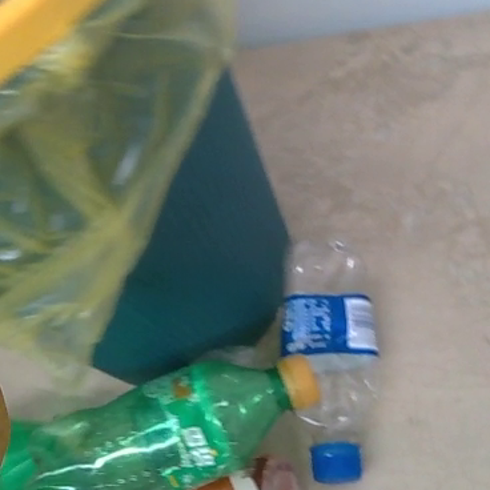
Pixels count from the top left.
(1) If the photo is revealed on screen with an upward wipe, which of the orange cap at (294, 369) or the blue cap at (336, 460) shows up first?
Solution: the blue cap
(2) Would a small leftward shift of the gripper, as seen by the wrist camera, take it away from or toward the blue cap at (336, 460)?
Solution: away from
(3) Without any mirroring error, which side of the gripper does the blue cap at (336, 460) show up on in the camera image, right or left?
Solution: right
